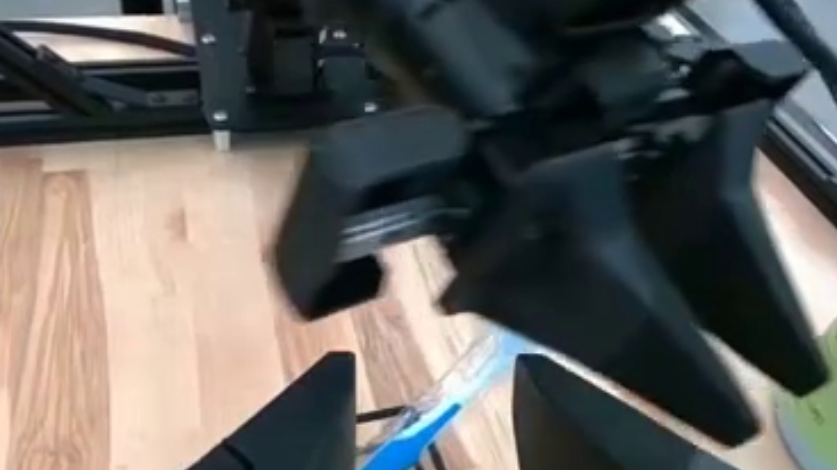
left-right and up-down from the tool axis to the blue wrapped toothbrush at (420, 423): right 0.9cm; down 8.7cm
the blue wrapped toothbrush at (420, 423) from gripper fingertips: 15.0cm
